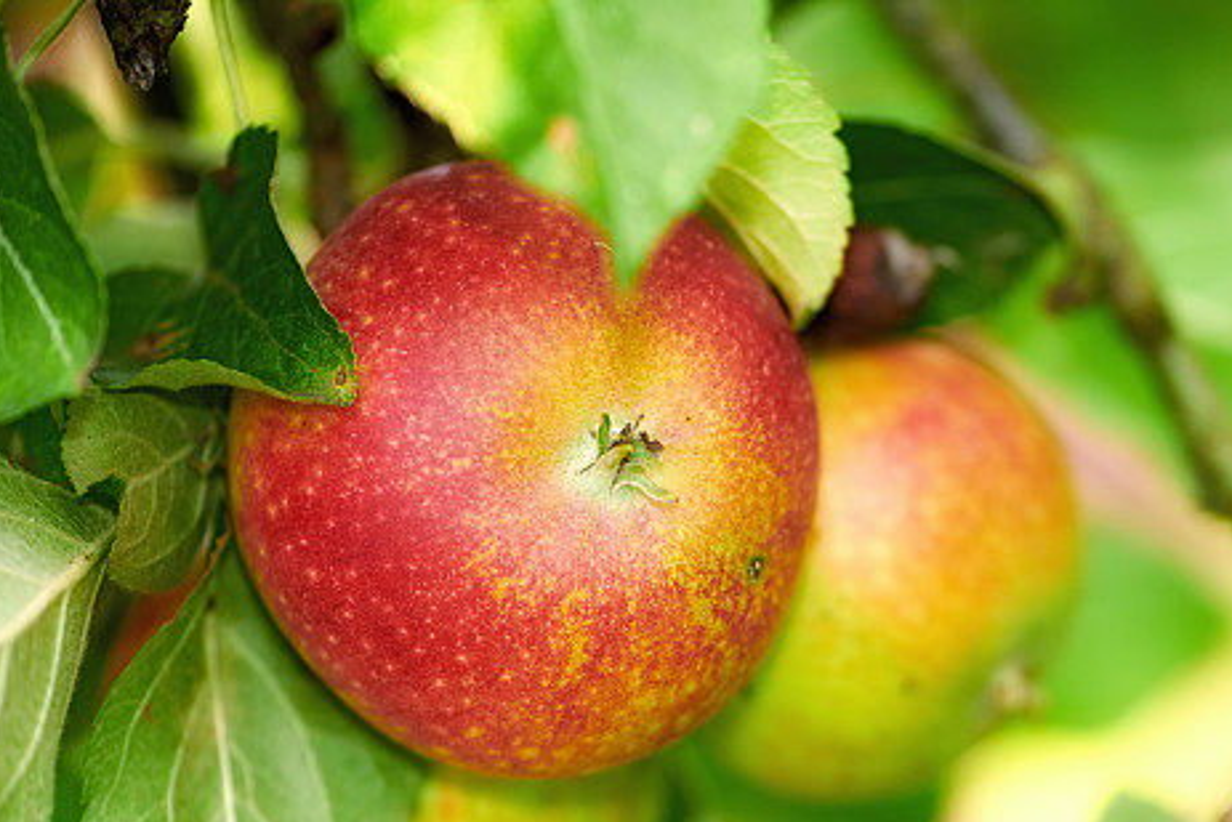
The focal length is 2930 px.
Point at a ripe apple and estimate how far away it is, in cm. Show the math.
Position in the image: (533, 482)
Endpoints: (506, 174), (549, 775)
Size in pixels = √((549 − 506)² + (775 − 174)²) = 603 px
Real size ≈ 6.9 cm
Depth = focal length × real size / size in pixels = 2930 × 6.9 / 603 = 33.5 cm
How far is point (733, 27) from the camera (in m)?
0.292
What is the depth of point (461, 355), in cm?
32.8
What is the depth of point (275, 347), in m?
0.323
